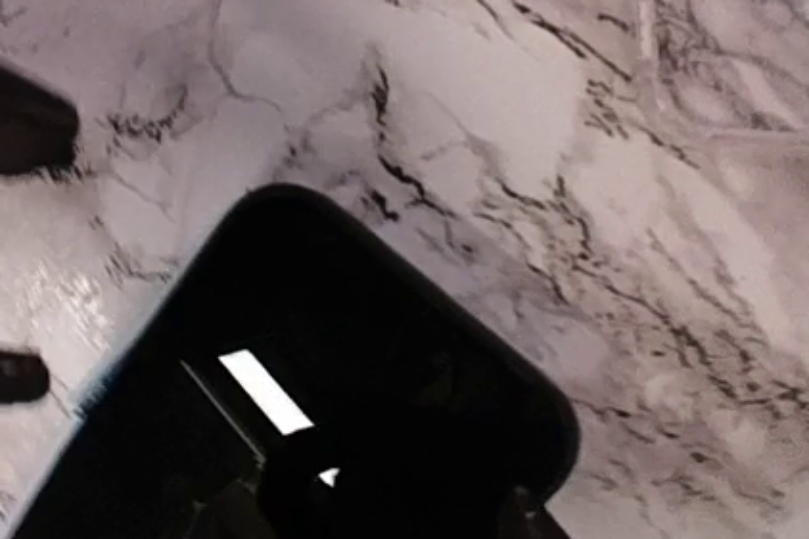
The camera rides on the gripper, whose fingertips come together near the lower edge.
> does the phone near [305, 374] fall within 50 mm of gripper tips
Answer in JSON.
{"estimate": true}
